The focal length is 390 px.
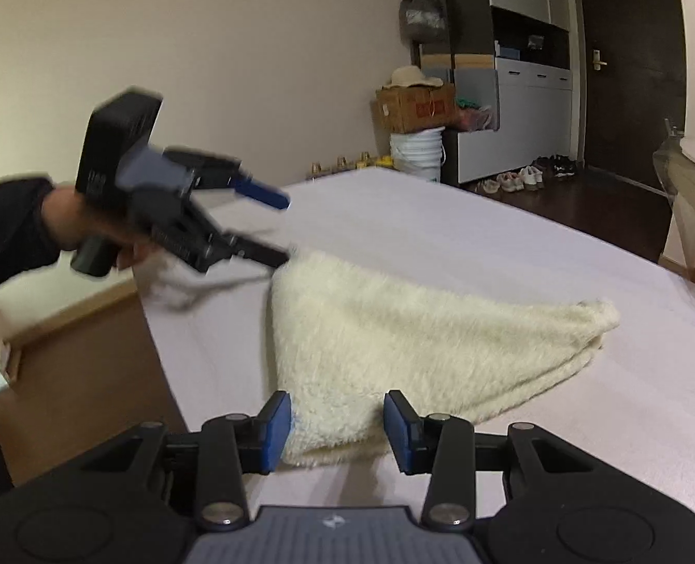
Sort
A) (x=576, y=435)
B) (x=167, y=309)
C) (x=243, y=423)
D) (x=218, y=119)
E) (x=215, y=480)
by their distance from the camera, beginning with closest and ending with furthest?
(x=215, y=480)
(x=243, y=423)
(x=576, y=435)
(x=167, y=309)
(x=218, y=119)

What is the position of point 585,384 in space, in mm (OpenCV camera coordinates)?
(149, 60, 201)

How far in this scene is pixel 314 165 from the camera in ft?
6.428

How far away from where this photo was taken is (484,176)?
2.285 meters

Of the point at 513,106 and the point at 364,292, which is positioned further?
the point at 513,106

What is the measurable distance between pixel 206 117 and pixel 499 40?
2.037 meters

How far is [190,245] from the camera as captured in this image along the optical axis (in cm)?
27.9

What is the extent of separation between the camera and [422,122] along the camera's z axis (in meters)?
1.921

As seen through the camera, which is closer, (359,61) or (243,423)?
(243,423)

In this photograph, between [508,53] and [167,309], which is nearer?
[167,309]

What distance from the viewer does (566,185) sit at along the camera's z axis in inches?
95.02

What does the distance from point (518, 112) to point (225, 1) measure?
1894mm

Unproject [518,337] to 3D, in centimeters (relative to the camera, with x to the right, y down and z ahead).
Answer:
(10.3, 3.2, 21.5)

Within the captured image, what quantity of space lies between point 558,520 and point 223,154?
1.867m

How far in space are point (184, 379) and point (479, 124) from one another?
230.5 cm

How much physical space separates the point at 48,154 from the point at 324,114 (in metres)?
1.364

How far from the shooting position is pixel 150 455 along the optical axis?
0.067m

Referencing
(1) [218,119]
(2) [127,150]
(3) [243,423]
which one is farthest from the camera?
(1) [218,119]

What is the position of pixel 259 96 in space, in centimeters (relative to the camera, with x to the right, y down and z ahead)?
(-40.9, -90.1, 167.2)

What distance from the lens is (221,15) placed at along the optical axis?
1389 millimetres

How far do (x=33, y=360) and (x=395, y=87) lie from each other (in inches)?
89.46

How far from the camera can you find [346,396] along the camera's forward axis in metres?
0.193

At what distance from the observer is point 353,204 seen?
0.500 m
